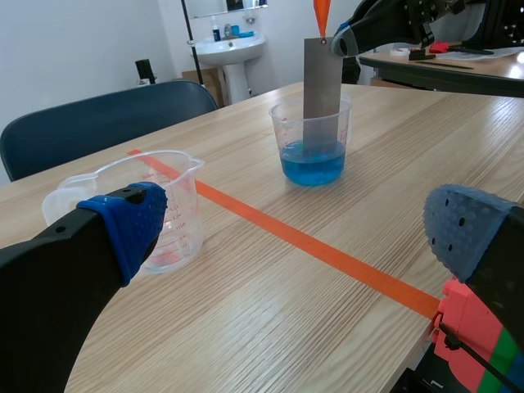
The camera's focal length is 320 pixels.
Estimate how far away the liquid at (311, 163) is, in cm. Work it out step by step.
True span: about 7.4 cm
Opposite edges: (282, 162), (344, 165)
Apparent span = sqrt((344 - 282)^2 + (165 - 162)^2) = 62 px
Depth = focal length * true span / apparent span = 320 * 7.4 / 62 = 38.2 cm
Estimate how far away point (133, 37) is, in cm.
208.7
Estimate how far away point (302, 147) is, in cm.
34.8
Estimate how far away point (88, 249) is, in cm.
7.6
